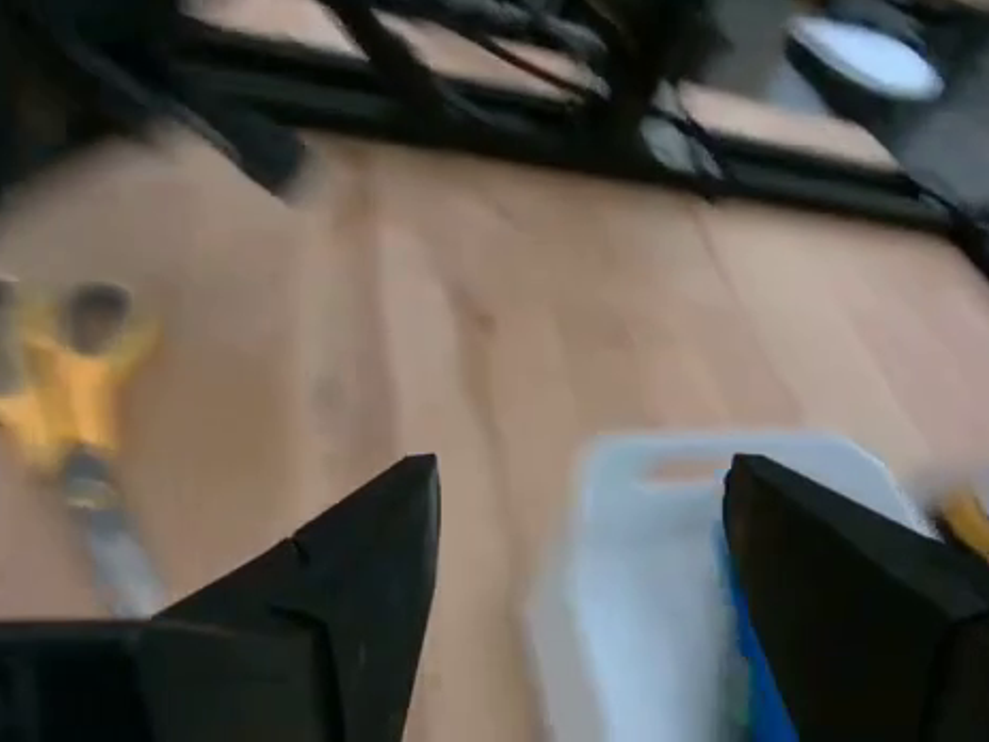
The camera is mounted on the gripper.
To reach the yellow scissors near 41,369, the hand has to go left.
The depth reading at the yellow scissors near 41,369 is 255 mm.
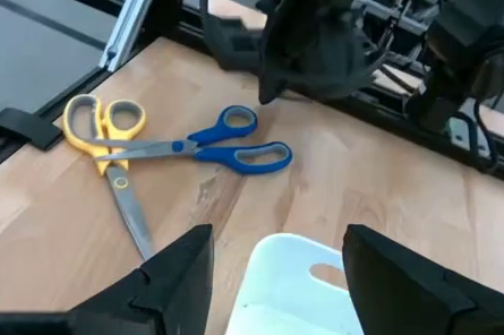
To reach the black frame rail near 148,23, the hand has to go left.
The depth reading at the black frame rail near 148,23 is 456 mm.
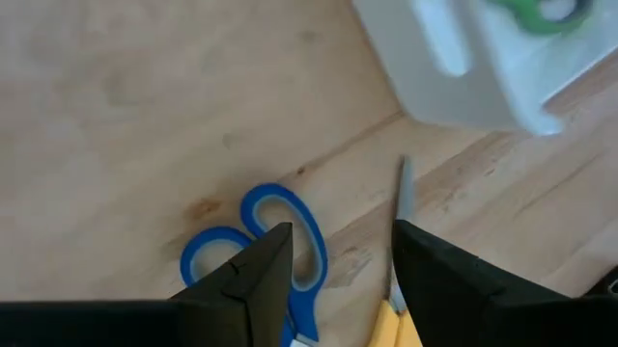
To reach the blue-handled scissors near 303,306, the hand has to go left.
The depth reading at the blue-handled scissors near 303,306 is 185 mm.
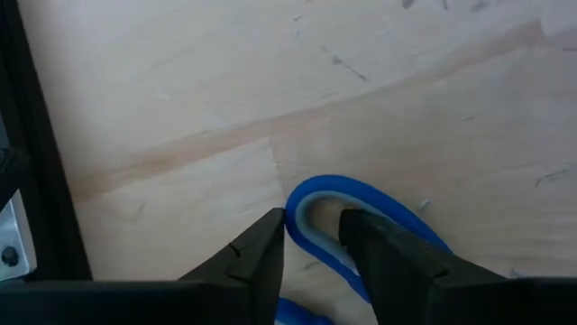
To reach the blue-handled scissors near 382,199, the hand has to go right.
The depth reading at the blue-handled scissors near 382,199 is 87 mm.
